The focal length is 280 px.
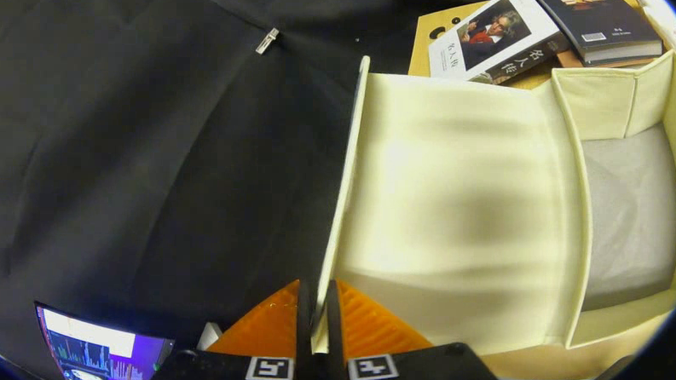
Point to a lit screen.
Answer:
(100, 359)

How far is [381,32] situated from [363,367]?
851 mm

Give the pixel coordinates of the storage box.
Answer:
(628,210)

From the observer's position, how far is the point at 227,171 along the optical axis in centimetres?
67.2

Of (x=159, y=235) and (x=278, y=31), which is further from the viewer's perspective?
(x=278, y=31)

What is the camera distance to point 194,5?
53.3cm

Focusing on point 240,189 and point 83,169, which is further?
point 240,189

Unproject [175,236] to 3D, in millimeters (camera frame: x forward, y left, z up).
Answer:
(603, 400, -140)

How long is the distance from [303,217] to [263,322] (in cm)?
71.6

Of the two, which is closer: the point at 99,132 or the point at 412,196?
the point at 412,196

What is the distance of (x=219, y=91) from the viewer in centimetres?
63.3

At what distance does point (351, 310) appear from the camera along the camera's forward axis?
0.117 metres

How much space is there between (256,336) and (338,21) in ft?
2.724

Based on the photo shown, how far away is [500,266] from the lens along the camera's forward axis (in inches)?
6.78

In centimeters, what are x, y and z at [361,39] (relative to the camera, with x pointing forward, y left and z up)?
(71.3, -7.8, 50.6)

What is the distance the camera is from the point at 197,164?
2.045ft

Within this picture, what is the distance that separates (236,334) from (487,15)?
1.878ft

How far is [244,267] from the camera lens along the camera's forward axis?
71.8 cm

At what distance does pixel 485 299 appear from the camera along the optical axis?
164 millimetres
